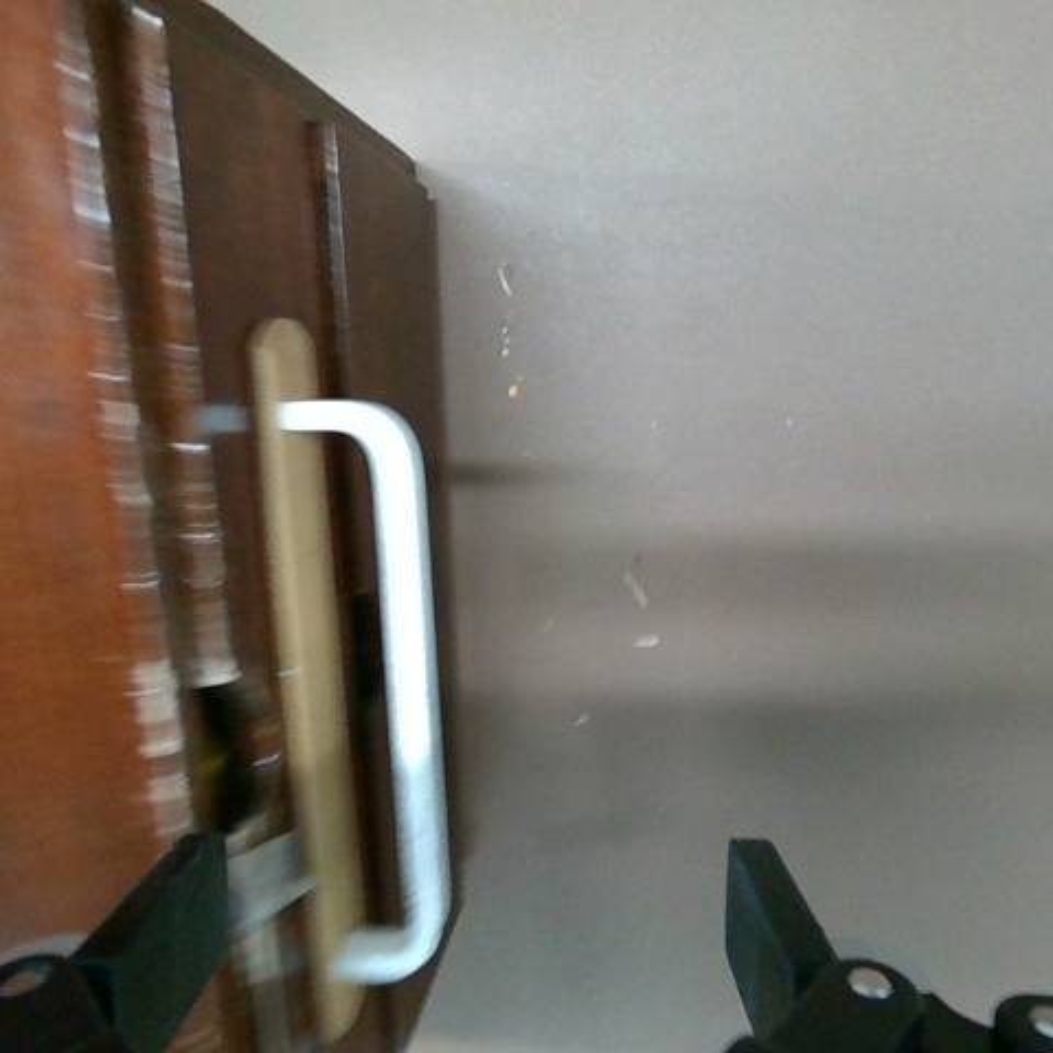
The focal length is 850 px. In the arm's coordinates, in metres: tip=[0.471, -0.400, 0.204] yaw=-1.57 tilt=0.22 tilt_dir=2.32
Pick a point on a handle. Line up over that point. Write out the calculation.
Handle: at (382, 953)
Going straight down, the gripper lands at: (587, 565)
Offset right in the image ≈ -0.044 m
Offset up in the image ≈ -0.072 m
Image right, in the arm's axes = (cos(yaw), sin(yaw)) = (cos(-1.57), sin(-1.57)) = (0.001, -1.000)
Image up, in the arm's axes = (-sin(yaw), cos(yaw)) = (1.000, 0.001)
Move = offset right * image right + offset up * image up = -0.044 * (0.001, -1.000) + (-0.072) * (1.000, 0.001) = (-0.072, 0.044) m
New position = tip + move = (0.471, -0.400) + (-0.072, 0.044) = (0.399, -0.356) m
Distance to move = sqrt((-0.072)^2 + 0.044^2) = 0.084 m
Lined up to begin with (within 0.02 m)? 0.084 >= 0.02, so no
